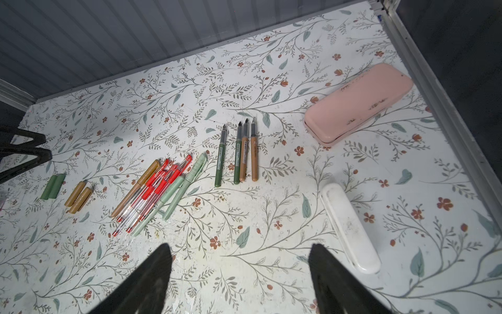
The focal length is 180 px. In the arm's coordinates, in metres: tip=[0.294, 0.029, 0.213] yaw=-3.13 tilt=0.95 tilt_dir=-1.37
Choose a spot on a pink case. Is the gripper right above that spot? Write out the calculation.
Pink case: pixel (333, 118)
Going straight down, the gripper lands at: (276, 250)
Error right in the image ≈ 0.110 m
Error up in the image ≈ 0.183 m
Image right, in the arm's axes = (cos(yaw), sin(yaw)) = (cos(-3.13), sin(-3.13)) = (-1.000, -0.012)
Image up, in the arm's axes = (-sin(yaw), cos(yaw)) = (0.012, -1.000)
Move = error right · image right + error up · image up = 0.110 · (-1.000, -0.012) + 0.183 · (0.012, -1.000) = (-0.108, -0.184) m
New position = tip + move = (0.294, 0.029) + (-0.108, -0.184) = (0.186, -0.155) m
Length of the move = √((-0.108)² + (-0.184)²) = 0.213 m
Lined up (within 0.02 m)? 0.213 ≥ 0.02, so no
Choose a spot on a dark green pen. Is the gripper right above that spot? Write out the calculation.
Dark green pen: pixel (223, 130)
Going straight down, the gripper lands at: (276, 250)
Error right in the image ≈ -0.092 m
Error up in the image ≈ 0.207 m
Image right, in the arm's axes = (cos(yaw), sin(yaw)) = (cos(-3.13), sin(-3.13)) = (-1.000, -0.012)
Image up, in the arm's axes = (-sin(yaw), cos(yaw)) = (0.012, -1.000)
Move = error right · image right + error up · image up = -0.092 · (-1.000, -0.012) + 0.207 · (0.012, -1.000) = (0.094, -0.206) m
New position = tip + move = (0.294, 0.029) + (0.094, -0.206) = (0.388, -0.177) m
Length of the move = √(0.094² + (-0.206)²) = 0.226 m
Lined up (within 0.02 m)? 0.226 ≥ 0.02, so no
